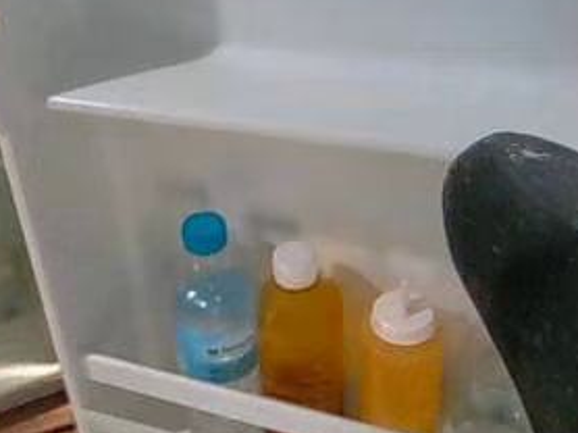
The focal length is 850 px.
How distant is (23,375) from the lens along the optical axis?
0.791 meters

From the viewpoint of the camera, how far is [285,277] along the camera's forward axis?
0.553m

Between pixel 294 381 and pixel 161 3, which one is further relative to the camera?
pixel 294 381

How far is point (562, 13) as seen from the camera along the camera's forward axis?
41.8 cm

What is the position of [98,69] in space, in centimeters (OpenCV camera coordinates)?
(-11.1, -8.6, 48.3)

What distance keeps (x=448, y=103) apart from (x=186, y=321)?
0.249 meters

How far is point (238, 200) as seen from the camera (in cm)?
55.6

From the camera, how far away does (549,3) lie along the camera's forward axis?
1.368 feet

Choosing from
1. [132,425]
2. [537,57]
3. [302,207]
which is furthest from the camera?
[132,425]

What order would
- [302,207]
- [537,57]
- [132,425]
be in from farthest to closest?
[132,425]
[302,207]
[537,57]

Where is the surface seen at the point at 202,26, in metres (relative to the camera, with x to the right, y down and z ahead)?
(-0.050, -0.109, 0.480)

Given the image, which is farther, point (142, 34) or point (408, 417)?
point (408, 417)

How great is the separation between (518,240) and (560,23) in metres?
0.360

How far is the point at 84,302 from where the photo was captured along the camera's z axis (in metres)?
0.583

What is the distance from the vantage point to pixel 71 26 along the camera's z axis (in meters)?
0.485

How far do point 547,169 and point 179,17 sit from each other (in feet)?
1.357

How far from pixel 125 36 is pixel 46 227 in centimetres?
13.2

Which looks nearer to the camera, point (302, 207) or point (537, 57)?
point (537, 57)

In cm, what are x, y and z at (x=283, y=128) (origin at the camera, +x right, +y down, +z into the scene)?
(-0.3, -4.5, 43.2)

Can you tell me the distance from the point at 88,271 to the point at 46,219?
6.6 cm

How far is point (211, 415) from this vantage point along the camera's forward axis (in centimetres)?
61.3

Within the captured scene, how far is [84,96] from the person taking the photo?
46.4cm

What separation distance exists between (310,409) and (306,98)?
0.222 metres
